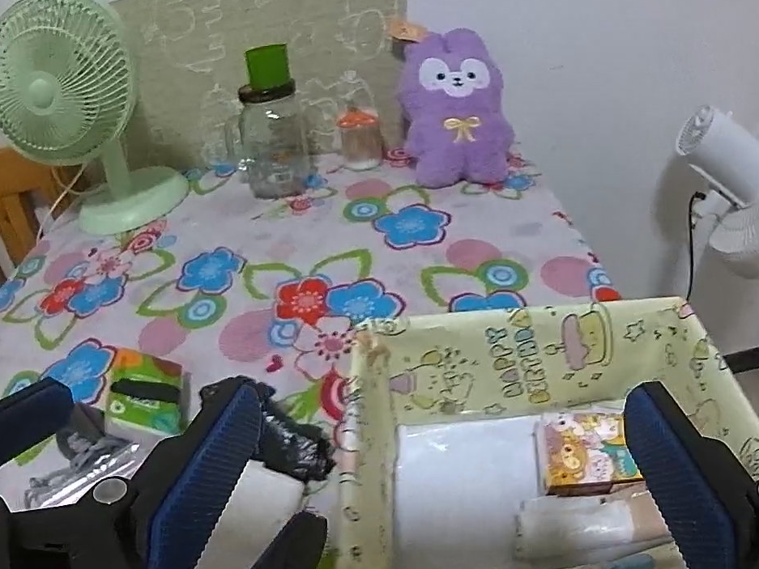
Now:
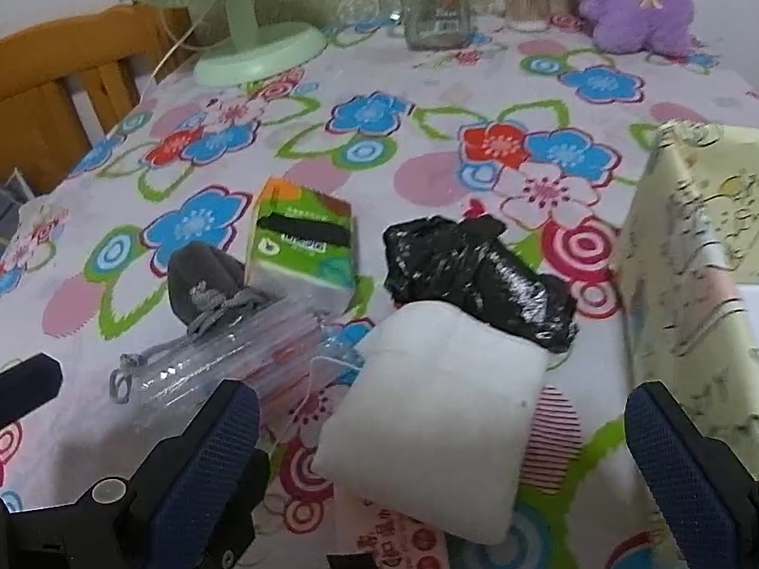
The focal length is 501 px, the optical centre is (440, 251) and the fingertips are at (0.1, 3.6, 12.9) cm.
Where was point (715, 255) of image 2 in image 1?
[348, 439]
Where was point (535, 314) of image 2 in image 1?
[293, 456]
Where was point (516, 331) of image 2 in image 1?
[280, 468]
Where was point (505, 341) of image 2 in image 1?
[268, 477]
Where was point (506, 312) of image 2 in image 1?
[275, 455]
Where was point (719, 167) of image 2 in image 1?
[416, 346]
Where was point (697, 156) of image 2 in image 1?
[386, 345]
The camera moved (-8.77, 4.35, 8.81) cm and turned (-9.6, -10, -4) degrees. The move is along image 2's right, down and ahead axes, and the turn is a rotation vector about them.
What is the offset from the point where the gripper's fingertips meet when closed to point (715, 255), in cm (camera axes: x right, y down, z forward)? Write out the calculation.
Same point in image 1: (348, 439)
Lens distortion: too large to triangulate
Estimated depth ≈ 12.9 cm
Right of the camera ≈ 8.0 cm
Down from the camera ≈ 0.1 cm
From the fingertips = (right, down, depth) - fingertips = (8.0, 0.1, 12.9) - (0.1, 3.6, 12.9) = (7.9, -3.5, 0.0) cm
Between the fingers? no
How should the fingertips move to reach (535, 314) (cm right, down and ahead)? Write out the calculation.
Same point in image 1: (293, 456)
Lens distortion: too large to triangulate
Estimated depth ≈ 21.9 cm
Right of the camera = (x - centre x) · depth / focal length = (535 - 440) · 21.9 / 501 = 4.2 cm
Down from the camera = (y - centre y) · depth / focal length = (314 - 251) · 21.9 / 501 = 2.8 cm
From the fingertips = (right, down, depth) - fingertips = (4.2, 2.8, 21.9) - (0.1, 3.6, 12.9) = (4.1, -0.8, 9.0) cm
Between the fingers? no
